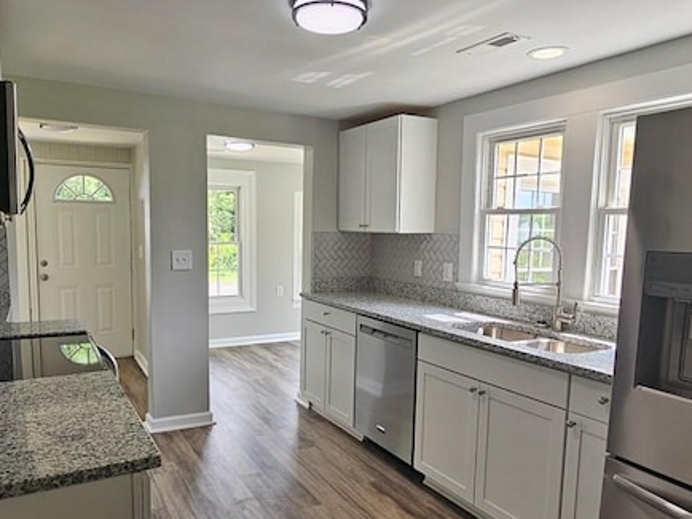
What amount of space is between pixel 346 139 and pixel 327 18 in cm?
218

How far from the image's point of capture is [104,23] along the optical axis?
2.31 m

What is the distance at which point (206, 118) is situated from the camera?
3.76 m

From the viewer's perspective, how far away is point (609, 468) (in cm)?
177

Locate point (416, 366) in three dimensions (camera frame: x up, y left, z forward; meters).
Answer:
(-0.58, -0.38, 3.02)

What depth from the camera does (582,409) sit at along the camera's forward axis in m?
2.12

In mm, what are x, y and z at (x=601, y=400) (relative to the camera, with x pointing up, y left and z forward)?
(-514, -928, 2056)

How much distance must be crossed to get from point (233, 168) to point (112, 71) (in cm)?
322

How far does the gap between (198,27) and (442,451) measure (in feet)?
7.47

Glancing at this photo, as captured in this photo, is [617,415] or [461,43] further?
[461,43]

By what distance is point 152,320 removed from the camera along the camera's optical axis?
11.9ft

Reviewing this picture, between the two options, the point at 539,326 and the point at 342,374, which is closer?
the point at 539,326

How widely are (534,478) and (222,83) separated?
8.56 ft

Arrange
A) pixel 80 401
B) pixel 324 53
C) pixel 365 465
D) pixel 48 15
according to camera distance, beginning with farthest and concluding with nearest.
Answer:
pixel 365 465, pixel 324 53, pixel 48 15, pixel 80 401

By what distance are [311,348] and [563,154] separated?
2.16 m

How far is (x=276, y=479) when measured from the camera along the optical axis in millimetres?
3021

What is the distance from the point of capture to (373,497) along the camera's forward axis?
287 centimetres

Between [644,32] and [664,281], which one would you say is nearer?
[664,281]

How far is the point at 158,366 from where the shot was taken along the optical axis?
145 inches

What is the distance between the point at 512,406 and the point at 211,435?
2.11 meters

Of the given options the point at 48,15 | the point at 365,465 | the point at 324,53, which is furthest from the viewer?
the point at 365,465

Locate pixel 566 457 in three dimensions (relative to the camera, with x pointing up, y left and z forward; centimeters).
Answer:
(-78, -86, 218)

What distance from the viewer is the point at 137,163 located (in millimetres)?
5284
